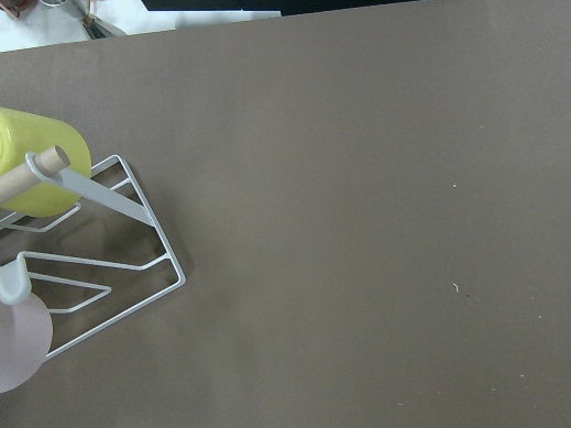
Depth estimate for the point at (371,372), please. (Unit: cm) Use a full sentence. The point at (371,372) has a depth from the camera of 41.5 cm.
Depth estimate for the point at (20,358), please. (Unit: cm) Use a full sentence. The point at (20,358) has a depth from the camera of 33.9 cm.
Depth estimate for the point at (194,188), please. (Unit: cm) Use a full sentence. The point at (194,188) has a depth from the camera of 46.0 cm.
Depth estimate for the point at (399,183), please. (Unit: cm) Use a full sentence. The point at (399,183) has a depth from the camera of 44.1 cm.
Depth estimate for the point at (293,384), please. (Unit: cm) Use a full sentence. The point at (293,384) has a depth from the camera of 42.0 cm.
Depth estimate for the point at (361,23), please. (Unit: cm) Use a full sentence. The point at (361,23) has a depth from the camera of 47.1 cm.
